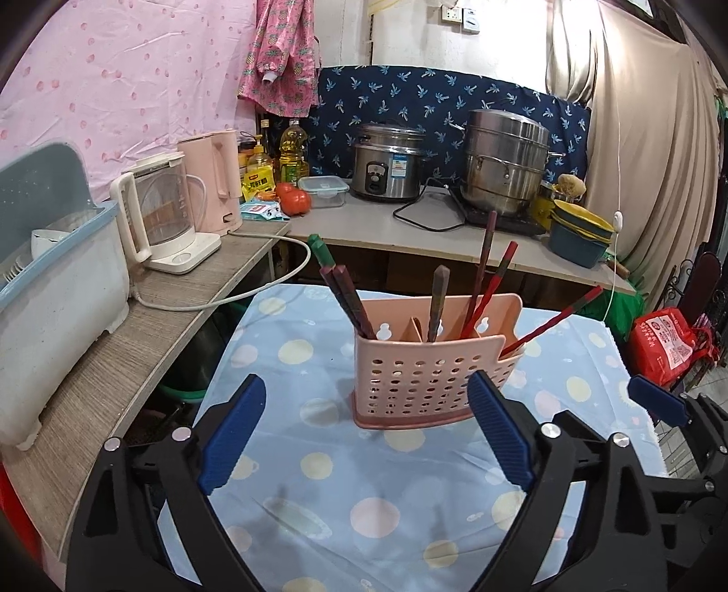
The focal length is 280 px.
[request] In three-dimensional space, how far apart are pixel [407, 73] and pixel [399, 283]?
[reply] around 83.6 cm
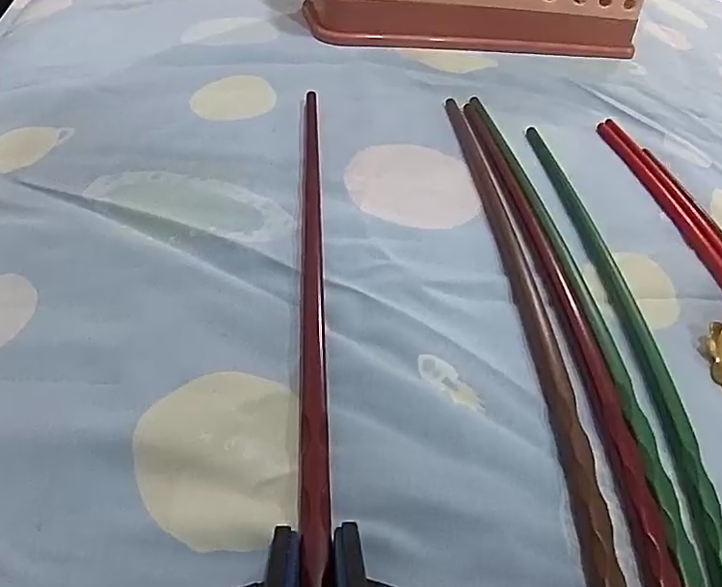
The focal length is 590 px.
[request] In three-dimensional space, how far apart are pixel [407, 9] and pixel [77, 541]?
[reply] around 25.8 cm
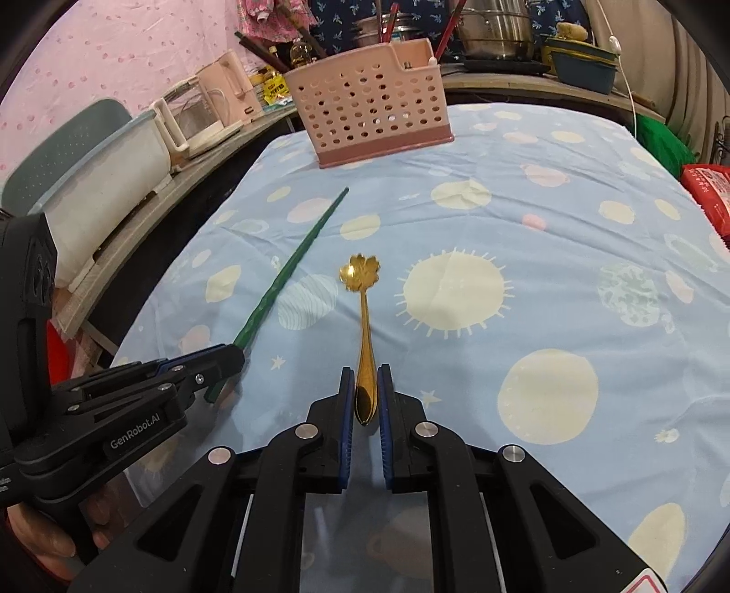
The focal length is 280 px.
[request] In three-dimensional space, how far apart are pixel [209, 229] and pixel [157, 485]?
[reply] around 32.7 cm
